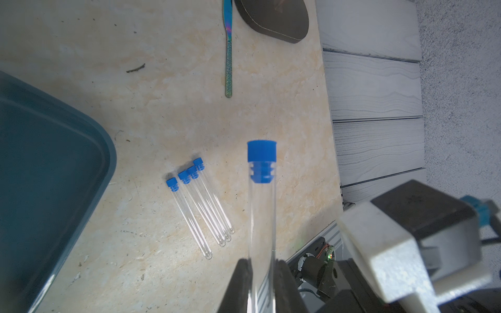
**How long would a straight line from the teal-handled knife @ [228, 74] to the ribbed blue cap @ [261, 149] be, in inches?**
12.9 in

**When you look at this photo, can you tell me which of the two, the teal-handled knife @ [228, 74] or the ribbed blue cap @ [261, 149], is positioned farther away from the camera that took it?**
The teal-handled knife

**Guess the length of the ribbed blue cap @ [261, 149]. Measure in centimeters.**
1.3 cm

